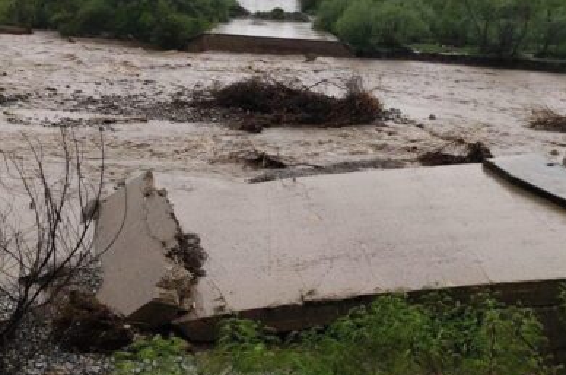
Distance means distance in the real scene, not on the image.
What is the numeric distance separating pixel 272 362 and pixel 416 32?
3010cm

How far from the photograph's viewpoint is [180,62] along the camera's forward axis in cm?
2521

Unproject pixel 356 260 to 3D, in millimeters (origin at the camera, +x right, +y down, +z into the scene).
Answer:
(591, 583, 5724)

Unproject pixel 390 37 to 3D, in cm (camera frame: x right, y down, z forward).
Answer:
(469, -659, 3070)

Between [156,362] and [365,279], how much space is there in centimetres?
217

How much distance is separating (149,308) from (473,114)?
47.7 ft

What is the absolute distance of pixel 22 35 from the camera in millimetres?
30484

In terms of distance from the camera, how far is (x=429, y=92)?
21.7 metres

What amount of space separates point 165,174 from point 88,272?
12.5 feet

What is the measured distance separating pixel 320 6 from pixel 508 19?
38.4 ft

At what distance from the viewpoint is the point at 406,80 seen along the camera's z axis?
78.6 feet

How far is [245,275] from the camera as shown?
5575 millimetres

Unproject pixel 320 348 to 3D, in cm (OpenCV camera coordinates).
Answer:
(18, 76, 340)

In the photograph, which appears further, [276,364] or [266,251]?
[266,251]

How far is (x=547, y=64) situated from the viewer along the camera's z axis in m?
29.4

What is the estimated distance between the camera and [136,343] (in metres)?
3.60

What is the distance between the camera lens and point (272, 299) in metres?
5.14

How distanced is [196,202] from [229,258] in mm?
1518

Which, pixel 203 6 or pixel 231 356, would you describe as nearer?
pixel 231 356

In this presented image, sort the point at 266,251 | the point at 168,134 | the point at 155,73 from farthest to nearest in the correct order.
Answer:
the point at 155,73
the point at 168,134
the point at 266,251

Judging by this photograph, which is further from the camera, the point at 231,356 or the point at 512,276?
the point at 512,276

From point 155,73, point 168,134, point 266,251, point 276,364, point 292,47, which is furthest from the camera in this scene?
point 292,47

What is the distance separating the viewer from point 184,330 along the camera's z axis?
5.04 meters
